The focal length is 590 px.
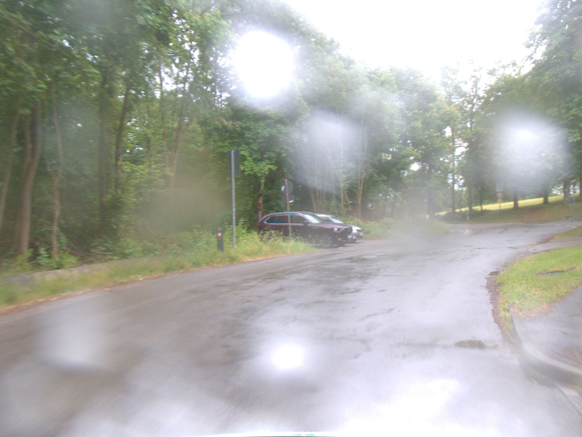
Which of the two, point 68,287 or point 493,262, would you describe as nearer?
point 68,287

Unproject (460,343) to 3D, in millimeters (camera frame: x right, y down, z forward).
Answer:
(2072, 1459, 7206)

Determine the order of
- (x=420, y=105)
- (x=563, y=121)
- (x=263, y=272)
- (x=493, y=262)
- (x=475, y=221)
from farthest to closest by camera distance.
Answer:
(x=475, y=221) > (x=420, y=105) > (x=563, y=121) > (x=493, y=262) > (x=263, y=272)

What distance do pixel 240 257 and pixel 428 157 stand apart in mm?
39337

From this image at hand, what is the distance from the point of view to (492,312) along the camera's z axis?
911 centimetres

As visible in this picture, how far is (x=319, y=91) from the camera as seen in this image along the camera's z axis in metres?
46.1

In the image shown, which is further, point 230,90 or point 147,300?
point 230,90

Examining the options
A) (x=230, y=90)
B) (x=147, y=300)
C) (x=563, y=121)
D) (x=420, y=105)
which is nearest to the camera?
(x=147, y=300)

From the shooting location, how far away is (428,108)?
54856 mm

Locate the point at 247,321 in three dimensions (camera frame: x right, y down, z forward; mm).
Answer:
(-625, 1399, 8365)

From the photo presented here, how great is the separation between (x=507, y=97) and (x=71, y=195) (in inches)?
1893

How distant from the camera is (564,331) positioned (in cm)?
703

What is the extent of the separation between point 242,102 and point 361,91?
10891 mm

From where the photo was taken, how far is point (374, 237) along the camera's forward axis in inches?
1445

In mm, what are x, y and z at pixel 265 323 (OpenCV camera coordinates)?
(-363, 1410, 8298)

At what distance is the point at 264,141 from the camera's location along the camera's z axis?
4227cm

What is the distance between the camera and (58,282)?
11273 millimetres

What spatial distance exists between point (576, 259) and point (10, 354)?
495 inches

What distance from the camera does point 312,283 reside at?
11838 mm

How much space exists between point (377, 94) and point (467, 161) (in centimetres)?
2551

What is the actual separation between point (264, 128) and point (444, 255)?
25547 mm

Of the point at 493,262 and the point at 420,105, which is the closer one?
the point at 493,262

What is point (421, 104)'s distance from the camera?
179ft
